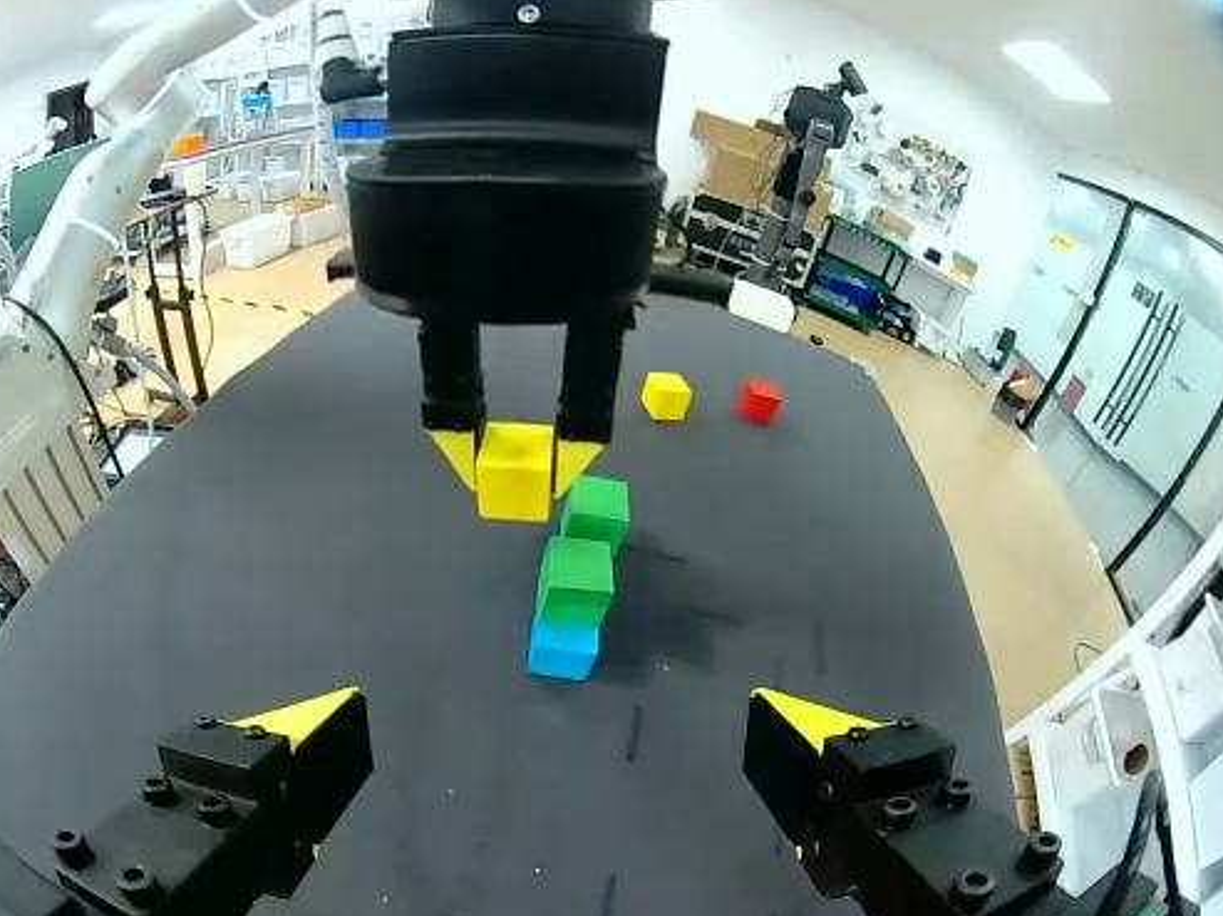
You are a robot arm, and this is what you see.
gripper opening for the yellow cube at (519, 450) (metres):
0.030
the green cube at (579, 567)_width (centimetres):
3.3
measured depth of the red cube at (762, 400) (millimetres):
467
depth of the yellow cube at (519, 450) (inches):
8.5
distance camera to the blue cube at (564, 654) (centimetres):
24.4
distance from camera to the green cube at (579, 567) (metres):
0.238
